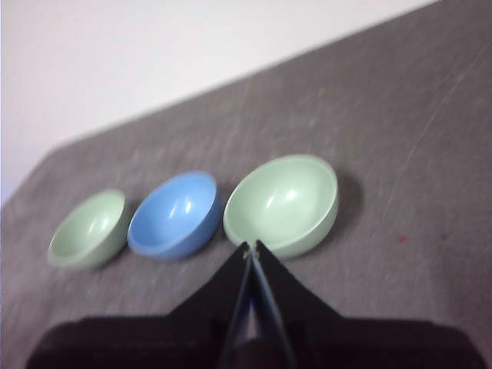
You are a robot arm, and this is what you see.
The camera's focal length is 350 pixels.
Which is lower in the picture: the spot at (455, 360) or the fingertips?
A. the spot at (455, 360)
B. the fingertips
A
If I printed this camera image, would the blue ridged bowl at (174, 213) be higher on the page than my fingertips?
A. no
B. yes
B
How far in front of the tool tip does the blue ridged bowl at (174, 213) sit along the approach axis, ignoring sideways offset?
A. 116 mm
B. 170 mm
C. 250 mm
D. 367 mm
D
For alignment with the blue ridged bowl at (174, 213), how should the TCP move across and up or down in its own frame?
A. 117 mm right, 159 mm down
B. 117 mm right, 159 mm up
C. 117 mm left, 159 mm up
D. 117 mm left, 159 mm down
D
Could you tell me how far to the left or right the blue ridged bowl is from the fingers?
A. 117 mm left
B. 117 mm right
A
